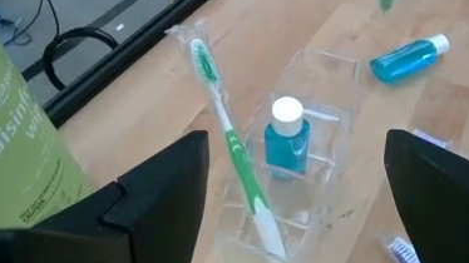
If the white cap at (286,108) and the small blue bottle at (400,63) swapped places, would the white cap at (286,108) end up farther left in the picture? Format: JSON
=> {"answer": "no"}
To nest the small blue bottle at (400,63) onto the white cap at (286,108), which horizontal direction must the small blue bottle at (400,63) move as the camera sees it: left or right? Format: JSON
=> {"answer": "left"}
